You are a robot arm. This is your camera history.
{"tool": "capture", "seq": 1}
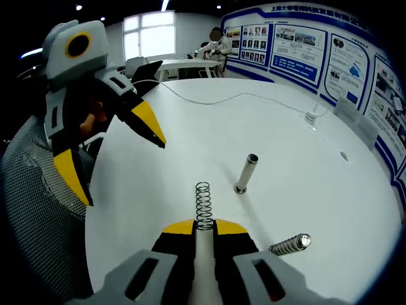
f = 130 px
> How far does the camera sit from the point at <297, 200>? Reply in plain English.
15.3 cm, roughly.
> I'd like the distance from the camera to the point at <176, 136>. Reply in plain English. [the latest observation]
It's roughly 24.4 cm from the lens.
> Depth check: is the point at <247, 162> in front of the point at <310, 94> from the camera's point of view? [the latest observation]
Yes
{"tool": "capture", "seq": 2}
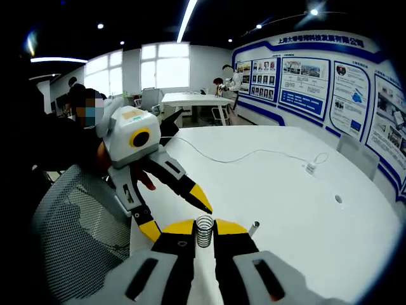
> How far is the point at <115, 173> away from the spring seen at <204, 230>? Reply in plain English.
Straight line: 13.1 cm.
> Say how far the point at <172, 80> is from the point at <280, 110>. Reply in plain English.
I get 352.8 cm.
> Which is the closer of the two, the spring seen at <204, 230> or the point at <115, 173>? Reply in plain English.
Pretty sure it's the spring seen at <204, 230>.
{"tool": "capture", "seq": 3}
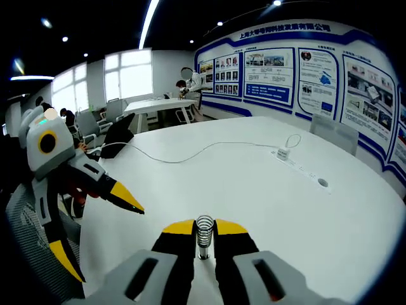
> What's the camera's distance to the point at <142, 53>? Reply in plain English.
Roughly 306.7 cm.
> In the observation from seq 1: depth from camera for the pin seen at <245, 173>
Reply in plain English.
That's 13.8 cm.
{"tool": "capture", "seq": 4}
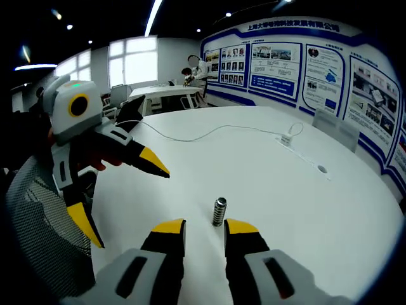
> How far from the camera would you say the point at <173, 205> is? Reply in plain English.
I'd estimate 21.4 cm.
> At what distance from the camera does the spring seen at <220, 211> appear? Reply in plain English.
It's roughly 16.6 cm from the lens.
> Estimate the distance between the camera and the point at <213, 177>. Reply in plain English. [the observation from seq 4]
Maybe 27.8 cm.
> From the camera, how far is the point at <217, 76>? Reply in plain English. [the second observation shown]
About 419.9 cm.
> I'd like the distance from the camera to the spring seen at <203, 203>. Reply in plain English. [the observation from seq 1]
Somewhere near 15.2 cm.
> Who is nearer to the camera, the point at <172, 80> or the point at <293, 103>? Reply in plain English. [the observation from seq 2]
The point at <293, 103> is in front.
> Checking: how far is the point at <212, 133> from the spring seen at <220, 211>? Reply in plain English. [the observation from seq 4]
About 33.8 cm apart.
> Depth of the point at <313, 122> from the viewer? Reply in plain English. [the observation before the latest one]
I'd estimate 70.2 cm.
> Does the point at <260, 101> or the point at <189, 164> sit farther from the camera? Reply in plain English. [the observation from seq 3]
The more distant is the point at <260, 101>.
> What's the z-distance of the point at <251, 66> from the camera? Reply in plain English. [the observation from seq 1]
The point at <251, 66> sits about 259.6 cm away.
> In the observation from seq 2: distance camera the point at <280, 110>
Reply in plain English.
It's about 245.3 cm away.
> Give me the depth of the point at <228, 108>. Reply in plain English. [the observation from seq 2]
It's roughly 250.4 cm from the lens.
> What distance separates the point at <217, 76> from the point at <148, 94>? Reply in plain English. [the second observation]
I'd say 281.1 cm.
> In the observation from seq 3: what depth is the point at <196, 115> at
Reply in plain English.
256.0 cm, roughly.
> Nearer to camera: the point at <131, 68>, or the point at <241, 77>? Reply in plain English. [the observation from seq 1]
Should be the point at <131, 68>.
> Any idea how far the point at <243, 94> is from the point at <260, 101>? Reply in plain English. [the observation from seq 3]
Around 50.0 cm, point to point.
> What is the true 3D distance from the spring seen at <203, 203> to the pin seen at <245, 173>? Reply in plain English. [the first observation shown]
Around 6.1 cm.
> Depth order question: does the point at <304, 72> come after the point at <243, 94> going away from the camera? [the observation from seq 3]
No
